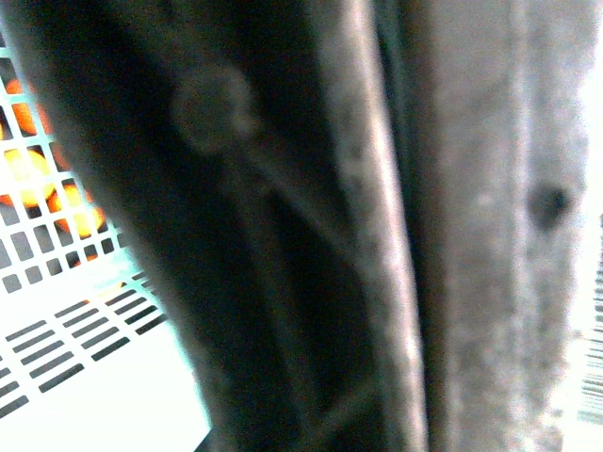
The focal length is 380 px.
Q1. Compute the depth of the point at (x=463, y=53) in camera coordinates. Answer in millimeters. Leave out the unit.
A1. 66

